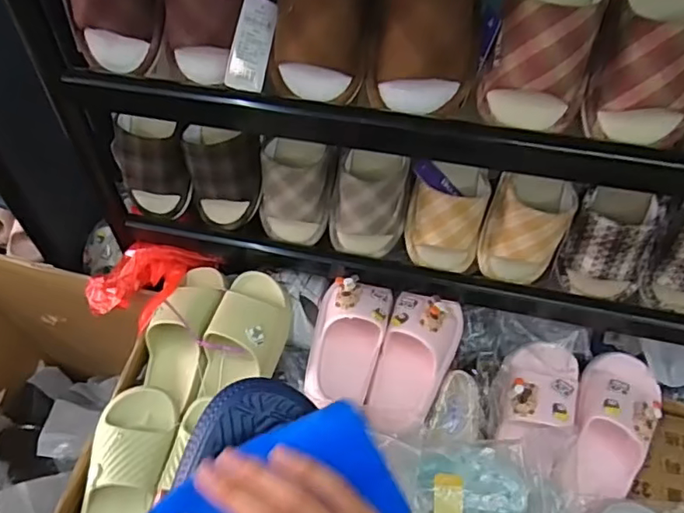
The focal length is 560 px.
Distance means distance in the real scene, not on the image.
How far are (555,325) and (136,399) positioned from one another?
61.9 cm

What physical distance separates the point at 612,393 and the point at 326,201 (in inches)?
18.54

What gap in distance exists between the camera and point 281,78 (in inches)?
23.40

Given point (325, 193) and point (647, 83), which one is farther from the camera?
point (325, 193)

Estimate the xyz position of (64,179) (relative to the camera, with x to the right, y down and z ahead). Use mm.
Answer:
(-513, -143, 972)

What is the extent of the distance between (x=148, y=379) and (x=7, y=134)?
17.58 inches

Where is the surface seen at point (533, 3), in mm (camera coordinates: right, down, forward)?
(162, -218, 512)

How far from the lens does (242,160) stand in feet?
2.449

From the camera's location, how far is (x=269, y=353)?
2.447 ft

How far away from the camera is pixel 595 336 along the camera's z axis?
979 millimetres

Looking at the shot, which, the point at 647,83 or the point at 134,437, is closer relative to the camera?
the point at 647,83

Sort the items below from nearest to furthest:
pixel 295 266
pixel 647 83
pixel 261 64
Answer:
1. pixel 647 83
2. pixel 261 64
3. pixel 295 266

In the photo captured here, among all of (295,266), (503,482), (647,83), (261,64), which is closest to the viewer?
(647,83)

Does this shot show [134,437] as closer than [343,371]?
Yes

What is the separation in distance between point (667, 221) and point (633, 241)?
0.077 meters

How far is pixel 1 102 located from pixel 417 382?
0.735 meters

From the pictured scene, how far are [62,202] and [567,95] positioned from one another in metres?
0.849

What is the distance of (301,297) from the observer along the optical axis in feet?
2.658

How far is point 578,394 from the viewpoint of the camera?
824mm

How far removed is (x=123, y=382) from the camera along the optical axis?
0.756 meters

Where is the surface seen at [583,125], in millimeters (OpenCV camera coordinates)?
(231, -127, 581)

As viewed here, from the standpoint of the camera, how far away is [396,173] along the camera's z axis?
0.733 m

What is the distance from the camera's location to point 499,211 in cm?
75.8
